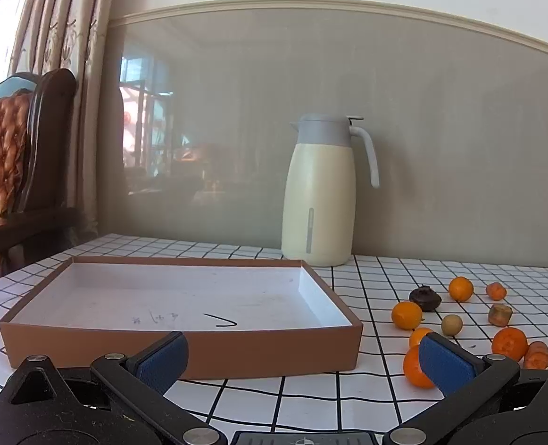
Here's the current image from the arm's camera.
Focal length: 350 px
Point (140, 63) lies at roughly 30in from the camera.
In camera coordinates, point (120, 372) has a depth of 3in.
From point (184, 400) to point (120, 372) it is 7in.
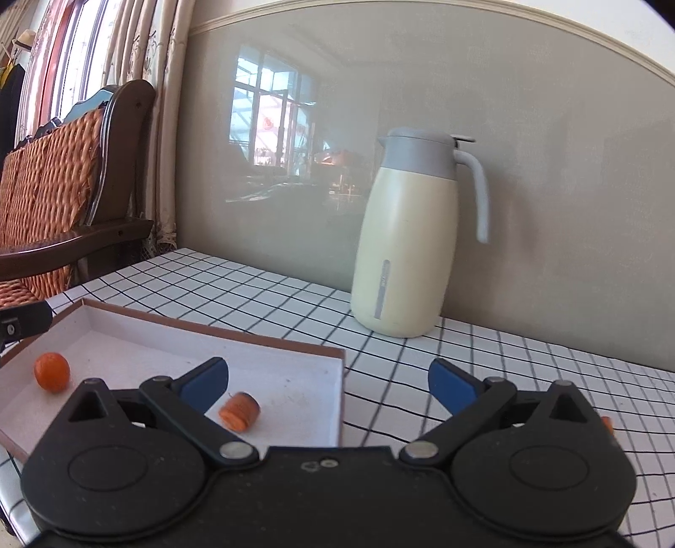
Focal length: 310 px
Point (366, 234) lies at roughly 16in from the camera.
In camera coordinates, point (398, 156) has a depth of 14in.
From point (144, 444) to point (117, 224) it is 26in.
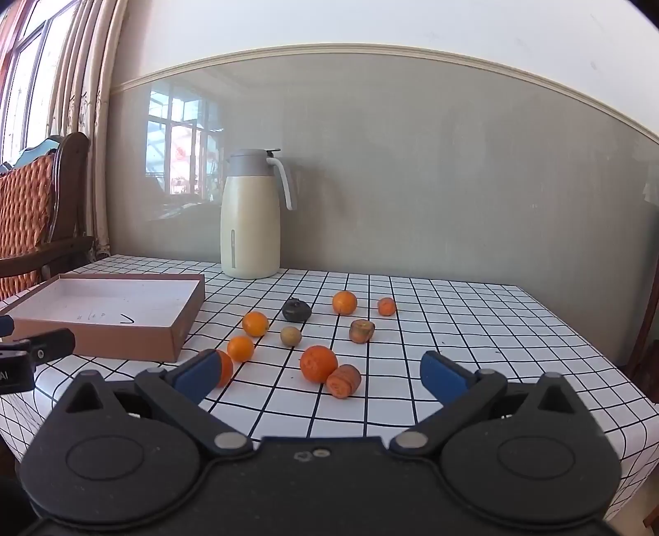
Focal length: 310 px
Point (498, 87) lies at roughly 22in from the camera.
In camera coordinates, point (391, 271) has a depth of 29in.
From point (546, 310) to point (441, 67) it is 24in.
